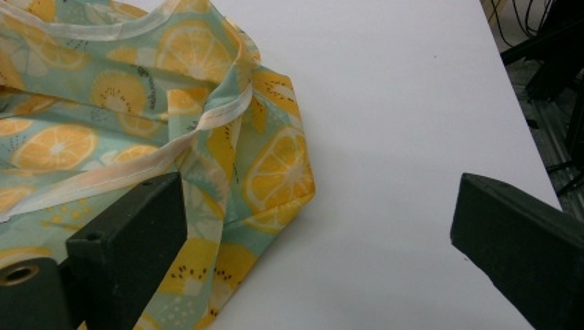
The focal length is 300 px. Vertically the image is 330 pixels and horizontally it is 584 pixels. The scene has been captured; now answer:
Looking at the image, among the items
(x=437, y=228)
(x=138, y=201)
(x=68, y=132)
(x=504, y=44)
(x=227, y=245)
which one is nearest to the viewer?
(x=138, y=201)

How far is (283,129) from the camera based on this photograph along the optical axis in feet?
0.500

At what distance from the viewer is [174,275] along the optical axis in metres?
0.111

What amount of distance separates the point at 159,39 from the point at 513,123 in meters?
0.240

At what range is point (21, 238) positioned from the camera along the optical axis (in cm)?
9.7

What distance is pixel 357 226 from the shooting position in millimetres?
169

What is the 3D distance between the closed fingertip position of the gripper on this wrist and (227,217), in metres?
0.053

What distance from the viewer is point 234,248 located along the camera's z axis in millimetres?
143

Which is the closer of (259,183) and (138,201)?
(138,201)

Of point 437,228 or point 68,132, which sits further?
point 68,132

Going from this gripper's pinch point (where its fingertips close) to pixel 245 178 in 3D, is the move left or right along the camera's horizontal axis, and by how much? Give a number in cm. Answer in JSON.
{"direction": "left", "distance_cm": 3.2}

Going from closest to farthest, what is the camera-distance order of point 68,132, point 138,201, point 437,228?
point 138,201, point 437,228, point 68,132

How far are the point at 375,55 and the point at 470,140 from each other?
0.368 feet

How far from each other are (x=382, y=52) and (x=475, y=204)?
21.6 centimetres

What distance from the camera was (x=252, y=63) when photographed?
0.454ft

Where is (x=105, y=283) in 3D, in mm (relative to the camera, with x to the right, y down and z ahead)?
(-36, 23, 58)

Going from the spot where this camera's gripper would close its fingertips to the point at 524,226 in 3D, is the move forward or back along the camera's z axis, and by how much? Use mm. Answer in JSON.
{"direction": "back", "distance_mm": 43}

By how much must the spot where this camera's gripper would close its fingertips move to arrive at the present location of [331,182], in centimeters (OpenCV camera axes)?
(1.6, 0.4, 7.4)

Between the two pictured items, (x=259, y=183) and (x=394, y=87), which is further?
(x=394, y=87)

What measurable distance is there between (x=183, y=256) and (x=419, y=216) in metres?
0.128

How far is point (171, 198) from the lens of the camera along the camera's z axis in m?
0.082

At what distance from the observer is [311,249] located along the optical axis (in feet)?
0.528

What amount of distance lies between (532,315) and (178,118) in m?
0.157

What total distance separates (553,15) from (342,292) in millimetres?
1337

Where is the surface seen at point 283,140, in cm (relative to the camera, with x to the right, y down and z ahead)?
(-0.4, -1.2, 15.2)

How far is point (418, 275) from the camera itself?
15.3 centimetres

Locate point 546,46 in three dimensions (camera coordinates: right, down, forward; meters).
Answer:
(0.869, -0.406, 1.016)
